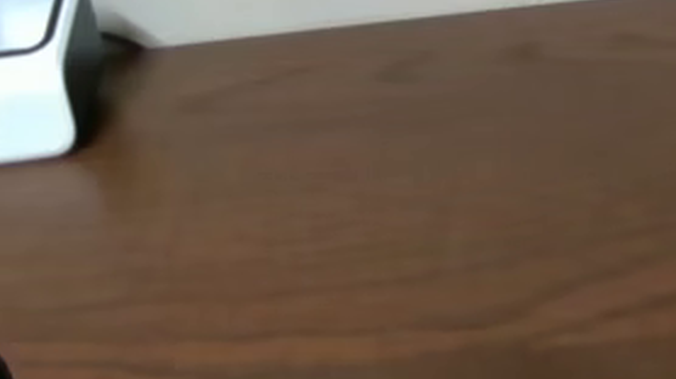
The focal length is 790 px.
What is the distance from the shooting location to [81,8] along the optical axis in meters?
0.53

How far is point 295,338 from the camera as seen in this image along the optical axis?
1.126 ft

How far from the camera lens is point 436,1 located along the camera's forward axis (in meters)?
0.59

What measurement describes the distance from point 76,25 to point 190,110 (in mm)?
89

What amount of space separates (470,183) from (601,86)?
0.13 m

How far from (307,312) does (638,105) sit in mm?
239

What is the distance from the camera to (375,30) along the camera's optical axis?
594 mm

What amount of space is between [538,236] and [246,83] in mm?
260

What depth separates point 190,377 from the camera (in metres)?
0.34

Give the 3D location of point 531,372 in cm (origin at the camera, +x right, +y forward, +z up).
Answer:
(7.6, 30.7, -7.1)

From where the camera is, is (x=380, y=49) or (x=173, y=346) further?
(x=380, y=49)

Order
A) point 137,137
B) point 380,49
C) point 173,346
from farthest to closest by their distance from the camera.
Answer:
point 380,49, point 137,137, point 173,346

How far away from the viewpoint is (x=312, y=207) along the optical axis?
1.380 feet

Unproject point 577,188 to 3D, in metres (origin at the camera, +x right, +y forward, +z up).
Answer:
(0.124, 0.399, 0.001)

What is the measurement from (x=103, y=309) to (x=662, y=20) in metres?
0.42

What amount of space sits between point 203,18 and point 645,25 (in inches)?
12.95

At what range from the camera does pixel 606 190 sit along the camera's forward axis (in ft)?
1.29

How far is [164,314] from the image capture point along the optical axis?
370mm

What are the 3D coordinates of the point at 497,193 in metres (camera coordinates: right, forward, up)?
(0.083, 0.406, -0.002)

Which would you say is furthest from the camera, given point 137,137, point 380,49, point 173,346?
point 380,49

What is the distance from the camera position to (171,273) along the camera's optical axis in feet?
1.29
